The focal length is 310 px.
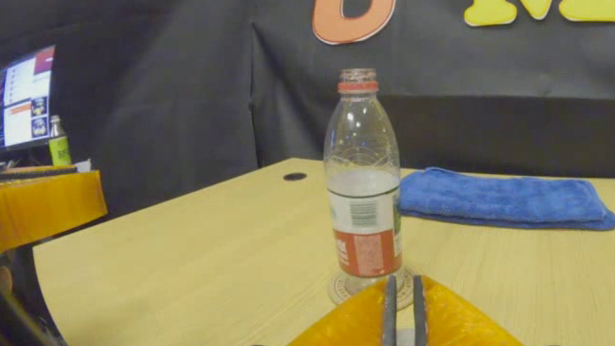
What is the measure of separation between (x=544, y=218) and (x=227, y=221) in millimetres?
473

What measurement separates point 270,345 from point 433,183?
0.396 metres

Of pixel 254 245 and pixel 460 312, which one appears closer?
pixel 460 312

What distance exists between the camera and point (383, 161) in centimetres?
21.1

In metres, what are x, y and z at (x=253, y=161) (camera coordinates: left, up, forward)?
(0.180, 0.044, 1.025)

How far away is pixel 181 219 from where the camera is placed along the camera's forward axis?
533 millimetres

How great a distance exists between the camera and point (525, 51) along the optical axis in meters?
0.439

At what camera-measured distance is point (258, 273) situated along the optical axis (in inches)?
13.28

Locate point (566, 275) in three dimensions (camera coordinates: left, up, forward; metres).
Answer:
(-0.242, -0.121, 0.214)

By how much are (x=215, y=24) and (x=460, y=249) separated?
40.37 inches

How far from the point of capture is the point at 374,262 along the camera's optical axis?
23.4 centimetres

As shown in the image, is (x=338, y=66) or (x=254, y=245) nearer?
(x=254, y=245)

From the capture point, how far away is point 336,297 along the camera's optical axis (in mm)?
268

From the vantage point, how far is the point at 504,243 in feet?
1.004

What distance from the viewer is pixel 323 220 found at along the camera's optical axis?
469mm

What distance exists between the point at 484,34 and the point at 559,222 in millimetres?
437

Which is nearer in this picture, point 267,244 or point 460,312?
point 460,312
